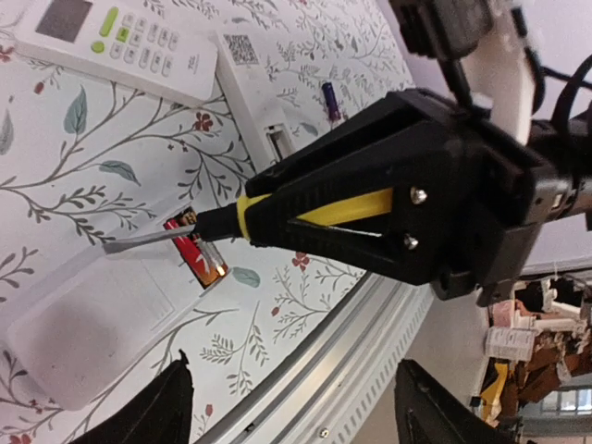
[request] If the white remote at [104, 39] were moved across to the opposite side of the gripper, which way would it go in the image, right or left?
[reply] right
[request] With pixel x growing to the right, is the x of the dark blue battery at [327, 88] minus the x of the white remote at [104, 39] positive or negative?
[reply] positive
